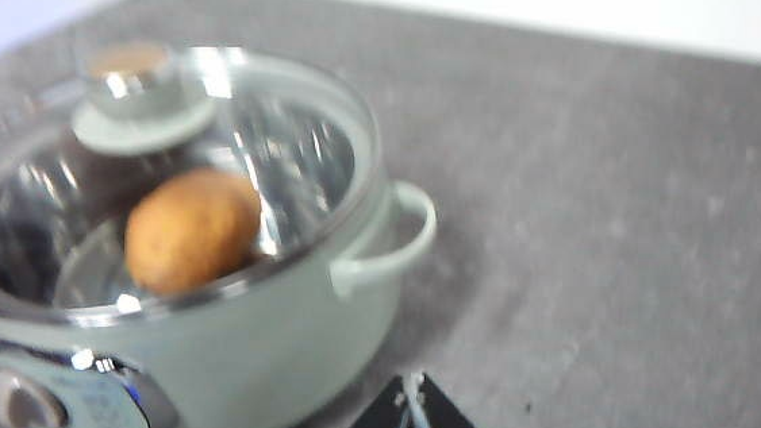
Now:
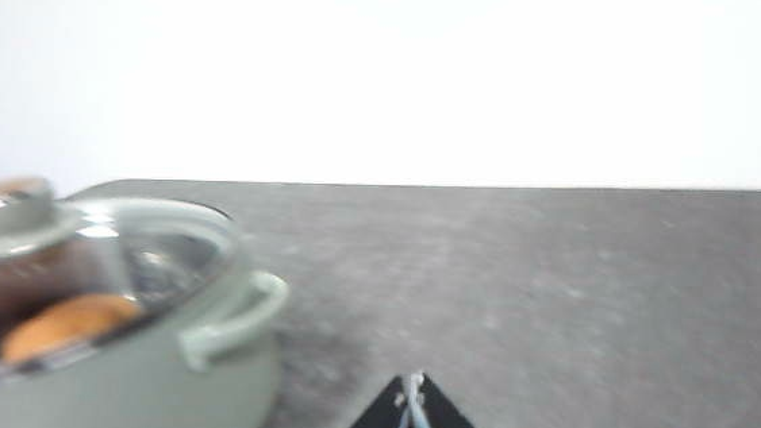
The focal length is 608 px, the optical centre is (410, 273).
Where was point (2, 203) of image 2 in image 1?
[128, 90]
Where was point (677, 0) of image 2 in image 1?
out of view
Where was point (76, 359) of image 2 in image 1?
[227, 297]
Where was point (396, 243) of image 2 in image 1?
[508, 105]
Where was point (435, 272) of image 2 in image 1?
[554, 151]
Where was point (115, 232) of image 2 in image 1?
[230, 98]
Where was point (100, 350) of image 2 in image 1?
[252, 288]
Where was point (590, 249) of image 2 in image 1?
[734, 144]
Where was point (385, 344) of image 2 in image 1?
[501, 240]
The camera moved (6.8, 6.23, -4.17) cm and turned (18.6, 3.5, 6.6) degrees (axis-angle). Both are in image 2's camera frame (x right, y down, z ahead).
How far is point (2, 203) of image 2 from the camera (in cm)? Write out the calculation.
Same point in image 1: (128, 90)
Lens distortion: small
With the camera's turn undone = (128, 90) rotated by (-18.6, -3.5, -6.6) degrees = (84, 325)
Disparity in y = 325 - 203 = 122 px
Pixels from centre = 325 - 273 = 52 px
Depth = (focal length * move down - pixels from centre * move ahead) / disparity = (608 * 6.23 - 52 * (-4.17)) / 122 = (3787.84 - (-216.84)) / 122 = 4004.68 / 122 = 32.8 cm
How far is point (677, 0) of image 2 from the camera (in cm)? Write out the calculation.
Same point in image 1: out of view, so can't triangulate
Depth ~ 64.9 cm
